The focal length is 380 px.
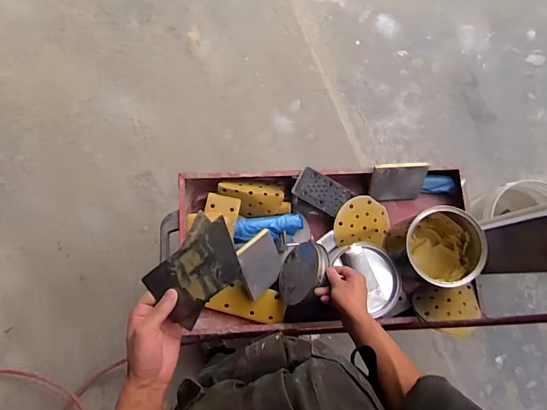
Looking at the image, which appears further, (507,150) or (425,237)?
(507,150)

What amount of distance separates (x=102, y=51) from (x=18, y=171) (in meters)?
0.609

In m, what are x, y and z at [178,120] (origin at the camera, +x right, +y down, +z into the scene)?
(-0.400, -0.356, 1.591)

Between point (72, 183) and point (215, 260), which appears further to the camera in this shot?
point (72, 183)

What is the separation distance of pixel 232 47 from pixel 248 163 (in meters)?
0.513

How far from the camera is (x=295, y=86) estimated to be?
63.71 inches

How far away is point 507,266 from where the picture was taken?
29.37 inches

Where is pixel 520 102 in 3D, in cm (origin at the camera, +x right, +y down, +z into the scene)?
(100.8, -41.9, 157.9)

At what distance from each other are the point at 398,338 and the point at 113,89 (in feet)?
4.885

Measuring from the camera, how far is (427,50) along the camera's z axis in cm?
166.6

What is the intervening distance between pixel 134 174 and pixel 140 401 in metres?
1.253

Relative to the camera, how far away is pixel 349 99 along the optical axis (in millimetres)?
1660

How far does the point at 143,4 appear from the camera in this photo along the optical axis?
1.680 metres

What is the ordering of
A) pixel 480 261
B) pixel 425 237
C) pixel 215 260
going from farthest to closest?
pixel 425 237 → pixel 480 261 → pixel 215 260

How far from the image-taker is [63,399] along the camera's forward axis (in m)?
1.272

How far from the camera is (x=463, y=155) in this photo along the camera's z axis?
5.283 ft

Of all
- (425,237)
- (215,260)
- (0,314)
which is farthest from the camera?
(0,314)

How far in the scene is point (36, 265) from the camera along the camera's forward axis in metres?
1.448

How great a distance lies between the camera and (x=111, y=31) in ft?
5.405

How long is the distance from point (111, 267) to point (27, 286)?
30.5 cm

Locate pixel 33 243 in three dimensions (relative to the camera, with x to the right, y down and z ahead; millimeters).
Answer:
(-948, 150, 1473)

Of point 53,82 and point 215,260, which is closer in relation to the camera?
point 215,260

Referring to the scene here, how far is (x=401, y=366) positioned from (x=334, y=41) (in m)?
1.484
